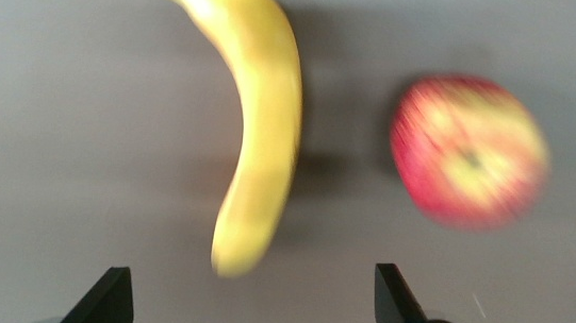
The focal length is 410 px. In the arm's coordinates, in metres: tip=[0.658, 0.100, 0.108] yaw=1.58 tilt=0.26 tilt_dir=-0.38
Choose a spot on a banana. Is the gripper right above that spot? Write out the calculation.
Banana: at (232, 11)
Going straight down, the gripper lands at: (276, 186)
Offset right in the image ≈ -0.022 m
Offset up in the image ≈ 0.096 m
Image right, in the arm's axes = (cos(yaw), sin(yaw)) = (cos(1.58), sin(1.58)) = (-0.009, 1.000)
Image up, in the arm's axes = (-sin(yaw), cos(yaw)) = (-1.000, -0.009)
Move = offset right · image right + offset up · image up = -0.022 · (-0.009, 1.000) + 0.096 · (-1.000, -0.009) = (-0.096, -0.023) m
New position = tip + move = (0.658, 0.100) + (-0.096, -0.023) = (0.562, 0.077) m
Length of the move = √((-0.096)² + (-0.023)²) = 0.099 m
Lined up (within 0.02 m)? 0.099 ≥ 0.02, so no
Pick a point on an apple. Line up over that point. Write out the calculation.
Apple: at (472, 157)
Going straight down, the gripper lands at: (276, 186)
Offset right in the image ≈ 0.097 m
Offset up in the image ≈ 0.028 m
Image right, in the arm's axes = (cos(yaw), sin(yaw)) = (cos(1.58), sin(1.58)) = (-0.009, 1.000)
Image up, in the arm's axes = (-sin(yaw), cos(yaw)) = (-1.000, -0.009)
Move = offset right · image right + offset up · image up = 0.097 · (-0.009, 1.000) + 0.028 · (-1.000, -0.009) = (-0.029, 0.097) m
New position = tip + move = (0.658, 0.100) + (-0.029, 0.097) = (0.629, 0.197) m
Length of the move = √((-0.029)² + 0.097²) = 0.101 m
Lined up to begin with (within 0.02 m)? 0.101 ≥ 0.02, so no
